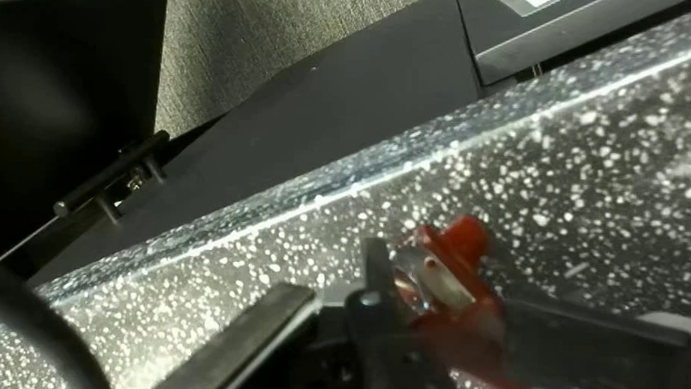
### From the camera's point of view, how much farther is pixel [247, 4] than pixel [473, 158] in cm?
86 cm

### Given pixel [334, 248] and pixel [309, 330], return the one closer to the camera.
Pixel [309, 330]

### Which of pixel [142, 332] and pixel [655, 372] is the camera farther from?
Pixel [142, 332]

### Is the separation between pixel [343, 7] and the camera under 40 cm?
No

